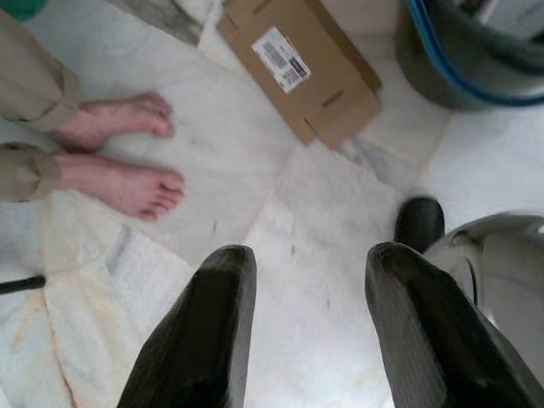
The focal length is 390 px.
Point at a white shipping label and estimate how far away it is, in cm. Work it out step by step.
Position in the image: (280, 52)
Opposite edges: (263, 35), (298, 83)
Apparent span = √((298 - 263)² + (83 - 35)²) = 59 px
True span ≈ 9.5 cm
Depth = focal length · true span / apparent span = 390 · 9.5 / 59 = 62.8 cm
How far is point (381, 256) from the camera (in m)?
0.091
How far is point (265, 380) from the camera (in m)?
0.658
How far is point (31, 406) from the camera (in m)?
0.771
